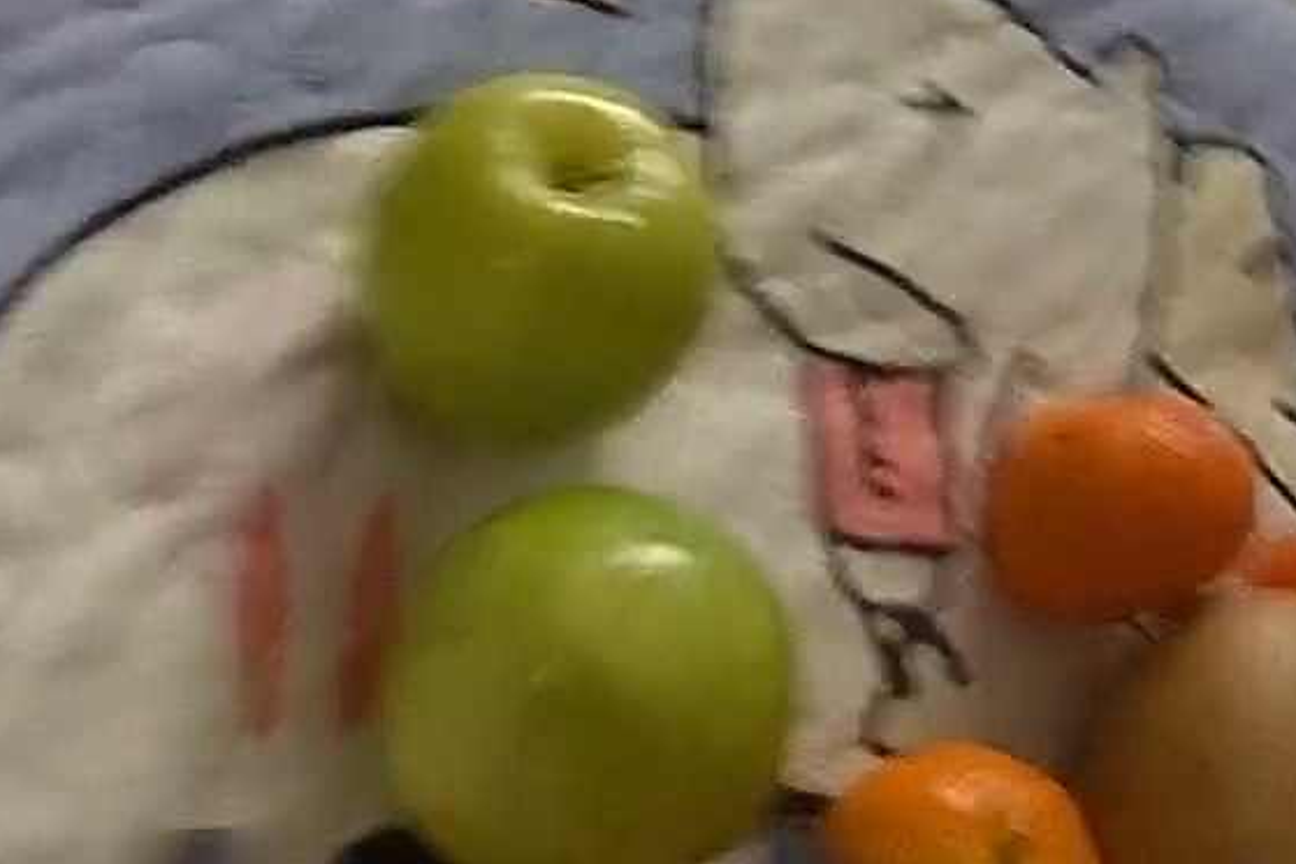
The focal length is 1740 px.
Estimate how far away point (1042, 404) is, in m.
0.263
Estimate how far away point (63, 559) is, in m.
0.202
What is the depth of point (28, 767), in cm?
19.2
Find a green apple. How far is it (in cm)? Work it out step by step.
Position in the image: (587, 672)
Edge pixels: (392, 655), (783, 734)
Apparent size = √((783 - 392)² + (734 - 655)²) = 399 px
Real size ≈ 4.4 cm
Distance from the camera = focal length × real size / apparent size = 1740 × 4.4 / 399 = 19.2 cm
